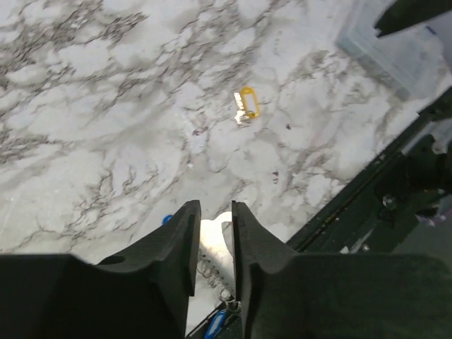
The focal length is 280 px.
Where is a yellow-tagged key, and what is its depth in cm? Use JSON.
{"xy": [247, 93], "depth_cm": 41.6}
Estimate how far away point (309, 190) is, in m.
0.44
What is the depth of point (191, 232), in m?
0.12
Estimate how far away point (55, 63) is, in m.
0.33
